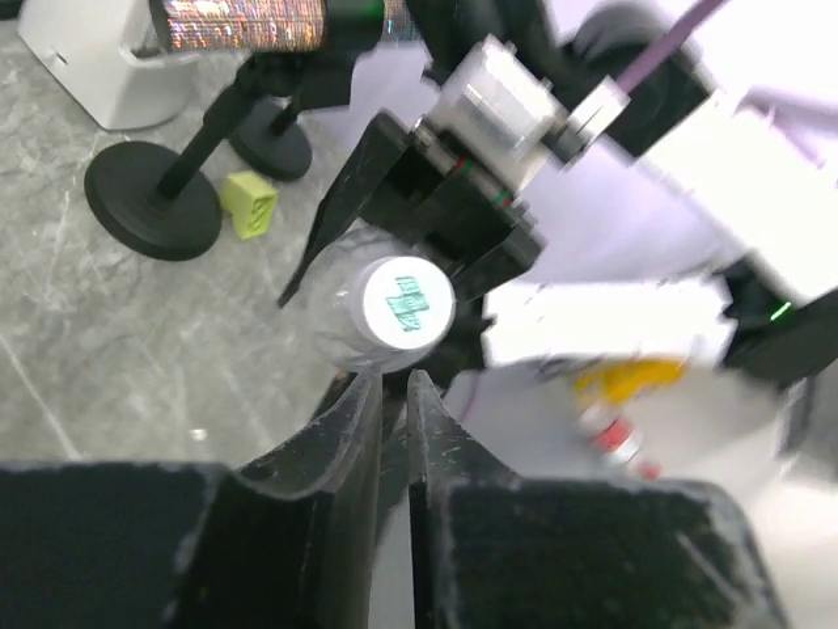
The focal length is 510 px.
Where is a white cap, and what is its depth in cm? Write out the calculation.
Location: (402, 311)
Endpoints: (364, 282), (450, 325)
Apparent span = √((450 - 364)² + (325 - 282)²) = 96 px
Real span ≈ 3.0 cm
Depth = focal length × real span / apparent span = 510 × 3.0 / 96 = 15.9 cm
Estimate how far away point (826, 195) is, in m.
0.315
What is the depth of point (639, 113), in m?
0.274
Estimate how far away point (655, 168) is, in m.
0.308
